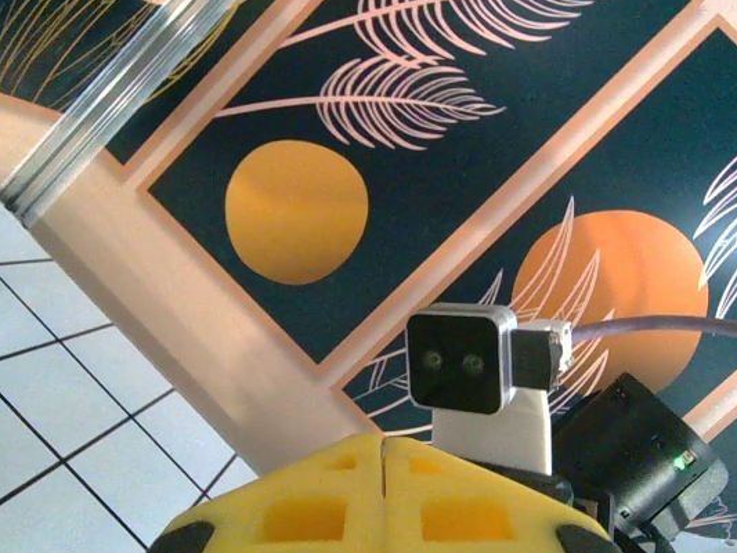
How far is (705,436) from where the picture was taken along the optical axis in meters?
0.65

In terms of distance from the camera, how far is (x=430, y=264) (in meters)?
0.66

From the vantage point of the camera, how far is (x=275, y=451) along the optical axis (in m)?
0.70

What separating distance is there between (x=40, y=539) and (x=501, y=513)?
1.303ft

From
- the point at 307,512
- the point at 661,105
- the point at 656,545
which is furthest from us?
the point at 661,105

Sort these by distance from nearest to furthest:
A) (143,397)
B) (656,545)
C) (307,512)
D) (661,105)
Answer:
(307,512) → (656,545) → (143,397) → (661,105)

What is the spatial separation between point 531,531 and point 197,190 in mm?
674

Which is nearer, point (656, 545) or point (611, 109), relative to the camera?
point (656, 545)

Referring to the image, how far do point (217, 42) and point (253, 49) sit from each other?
4.6 centimetres

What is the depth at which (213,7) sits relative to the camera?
2.111ft

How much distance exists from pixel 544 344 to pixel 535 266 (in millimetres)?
454

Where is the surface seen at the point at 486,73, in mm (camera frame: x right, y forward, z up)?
(138, 636, 238)

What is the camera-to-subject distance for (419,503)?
0.230 ft

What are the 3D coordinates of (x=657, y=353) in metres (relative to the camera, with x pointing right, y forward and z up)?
(0.344, 0.648, -0.091)

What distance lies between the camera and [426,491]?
2.85 inches

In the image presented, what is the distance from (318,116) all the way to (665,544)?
549mm

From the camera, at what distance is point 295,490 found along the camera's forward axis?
0.240 feet

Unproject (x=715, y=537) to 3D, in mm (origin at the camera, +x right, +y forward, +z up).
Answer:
(422, 662, -317)

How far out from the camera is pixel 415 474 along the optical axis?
7.7cm

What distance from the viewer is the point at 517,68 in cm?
63.1

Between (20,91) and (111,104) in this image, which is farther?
(111,104)

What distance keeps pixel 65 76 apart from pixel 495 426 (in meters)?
0.61

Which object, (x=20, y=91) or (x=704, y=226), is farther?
(x=704, y=226)
